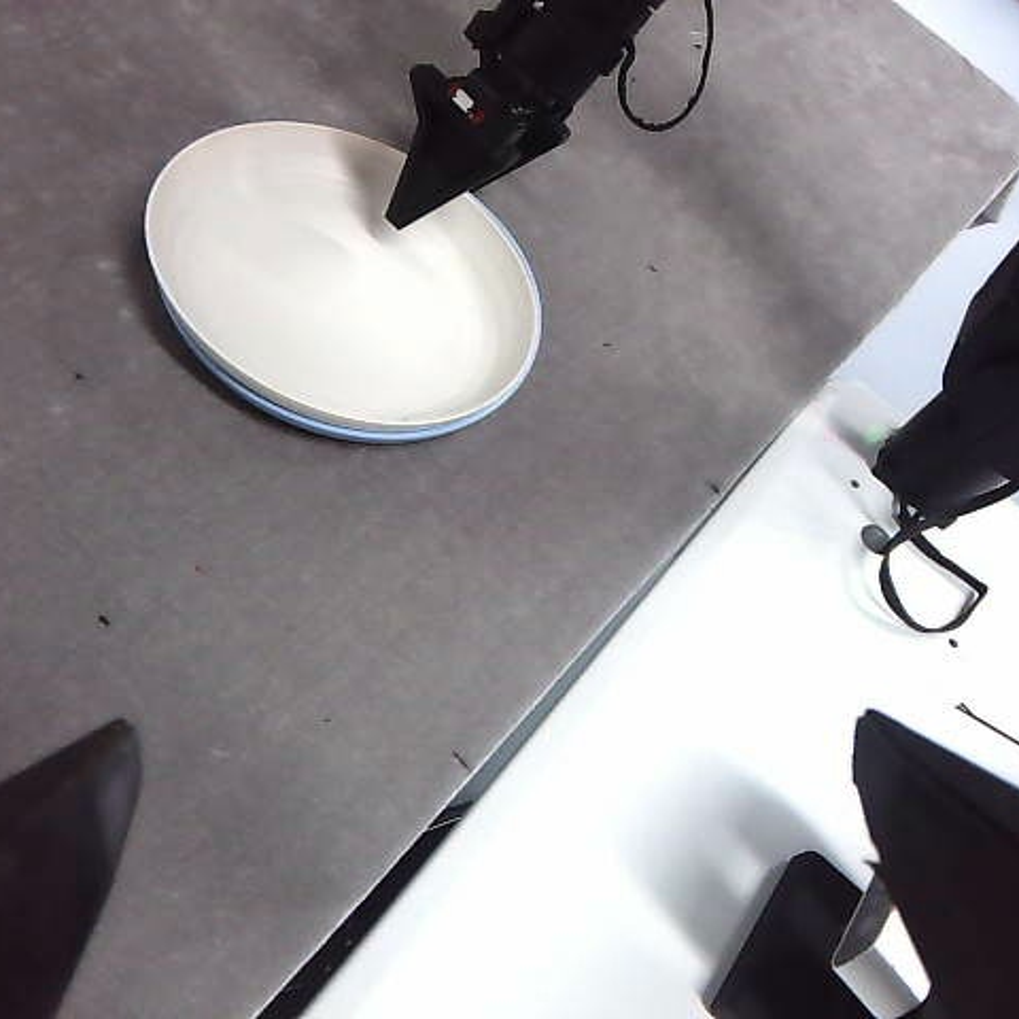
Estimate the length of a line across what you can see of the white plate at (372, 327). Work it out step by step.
Actual span ≈ 20.4 cm
Edges: (160, 177), (518, 385)
Span in pixels = sqrt((518 - 160)^2 + (385 - 177)^2) = 414 px
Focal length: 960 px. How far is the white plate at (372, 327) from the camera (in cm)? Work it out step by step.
Distance = focal length * actual span / span in pixels = 960 * 20.4 / 414 = 47.3 cm
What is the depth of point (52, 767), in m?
0.107
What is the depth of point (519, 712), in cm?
43.6
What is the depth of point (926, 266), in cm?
72.4
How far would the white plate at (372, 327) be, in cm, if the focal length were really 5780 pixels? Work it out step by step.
Distance = focal length * actual span / span in pixels = 5780 * 20.4 / 414 = 284.8 cm
